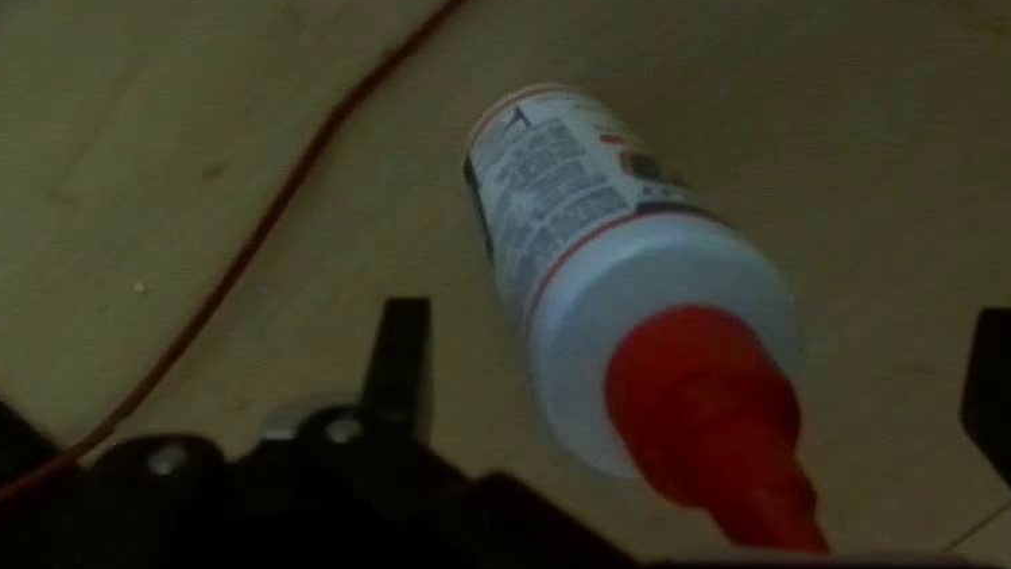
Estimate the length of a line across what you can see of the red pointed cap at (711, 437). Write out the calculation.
Physical size ≈ 2.4 cm
Edges: (631, 454), (800, 419)
Apparent size = sqrt((800 - 631)^2 + (454 - 419)^2) = 173 px
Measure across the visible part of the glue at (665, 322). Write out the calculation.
Physical size ≈ 4.2 cm
Edges: (530, 371), (784, 280)
Apparent size = sqrt((784 - 530)^2 + (371 - 280)^2) = 270 px
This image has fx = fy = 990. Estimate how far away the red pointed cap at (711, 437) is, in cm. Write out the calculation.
Depth = focal length * physical size / apparent size = 990 * 2.4 / 173 = 13.7 cm
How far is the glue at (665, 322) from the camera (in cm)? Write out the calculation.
Depth = focal length * physical size / apparent size = 990 * 4.2 / 270 = 15.4 cm
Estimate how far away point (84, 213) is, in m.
0.218
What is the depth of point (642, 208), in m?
0.158
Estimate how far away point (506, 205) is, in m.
0.184
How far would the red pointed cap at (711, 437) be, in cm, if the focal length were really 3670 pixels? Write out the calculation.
Depth = focal length * physical size / apparent size = 3670 * 2.4 / 173 = 50.9 cm
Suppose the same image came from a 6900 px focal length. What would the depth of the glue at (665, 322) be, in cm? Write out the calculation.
Depth = focal length * physical size / apparent size = 6900 * 4.2 / 270 = 107.3 cm
